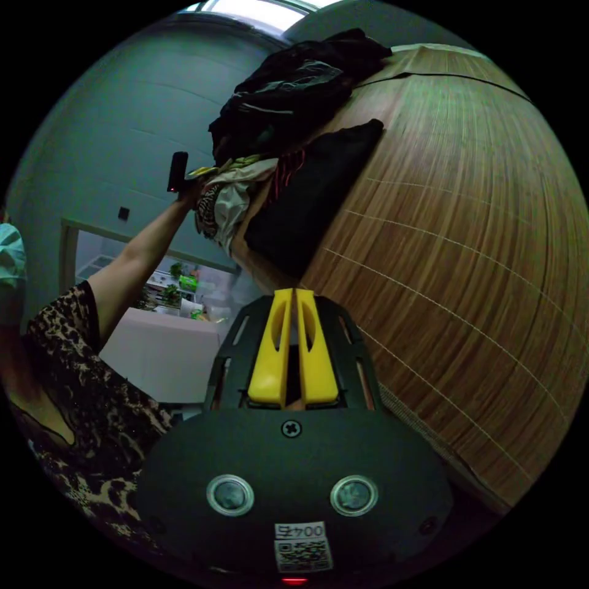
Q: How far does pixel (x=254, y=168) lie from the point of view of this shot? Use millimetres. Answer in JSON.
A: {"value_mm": 537}
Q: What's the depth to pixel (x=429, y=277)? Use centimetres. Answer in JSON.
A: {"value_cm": 15.4}
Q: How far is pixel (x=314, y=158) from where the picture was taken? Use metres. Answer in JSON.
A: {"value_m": 0.314}
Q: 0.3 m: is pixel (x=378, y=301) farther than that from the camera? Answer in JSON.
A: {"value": false}
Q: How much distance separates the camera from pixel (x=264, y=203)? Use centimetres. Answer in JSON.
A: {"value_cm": 41.3}
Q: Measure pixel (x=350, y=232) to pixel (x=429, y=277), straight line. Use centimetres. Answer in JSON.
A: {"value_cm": 13.6}
